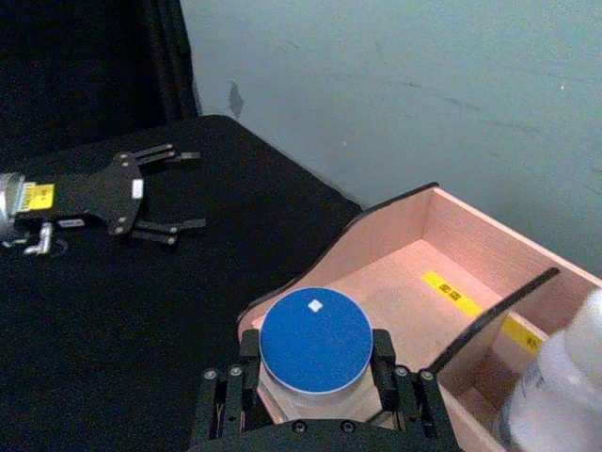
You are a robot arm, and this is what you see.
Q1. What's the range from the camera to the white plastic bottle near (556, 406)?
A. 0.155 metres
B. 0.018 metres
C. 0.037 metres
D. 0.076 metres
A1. A. 0.155 metres

